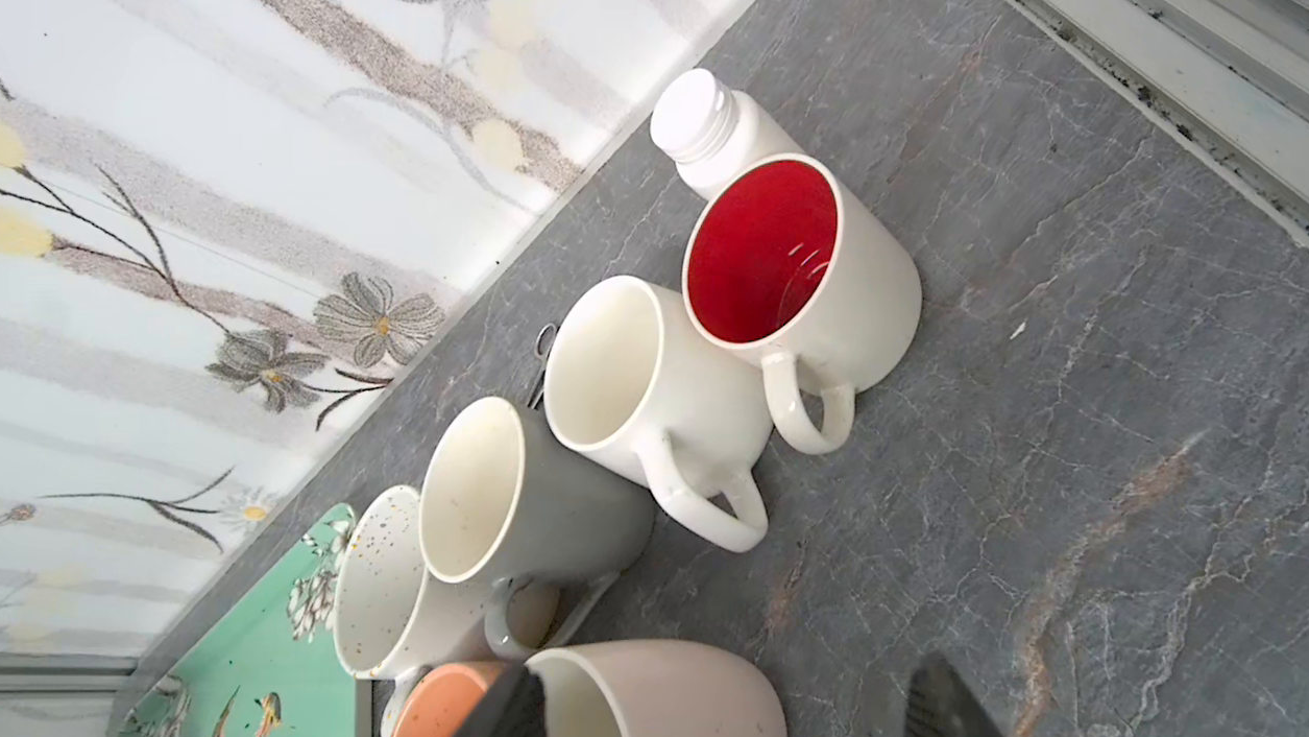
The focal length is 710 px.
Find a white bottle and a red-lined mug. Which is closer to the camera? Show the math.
White bottle: at (712, 127), depth ≈ 31.8 cm
Red-lined mug: at (796, 270), depth ≈ 35.0 cm
Depths: 31.8 < 35.0
Closer to the camera: white bottle
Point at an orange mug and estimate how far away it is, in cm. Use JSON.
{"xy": [428, 702], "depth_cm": 32.0}
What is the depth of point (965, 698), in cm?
8.1
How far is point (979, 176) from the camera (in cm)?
34.0
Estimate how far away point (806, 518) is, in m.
0.335
